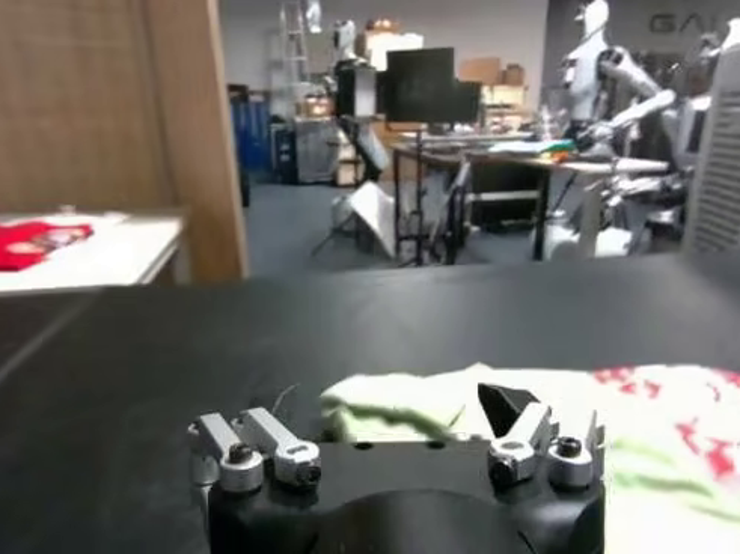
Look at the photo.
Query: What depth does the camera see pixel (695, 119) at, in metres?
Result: I'd say 1.890 metres.
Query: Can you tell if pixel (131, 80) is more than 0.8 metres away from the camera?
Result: Yes
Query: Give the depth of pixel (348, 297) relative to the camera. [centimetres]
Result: Approximately 61.7 centimetres.
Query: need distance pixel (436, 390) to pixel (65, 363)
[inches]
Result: Roughly 14.4 inches in a straight line.
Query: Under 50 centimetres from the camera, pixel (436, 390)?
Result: Yes
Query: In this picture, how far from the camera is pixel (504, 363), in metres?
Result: I'd say 0.462 metres.
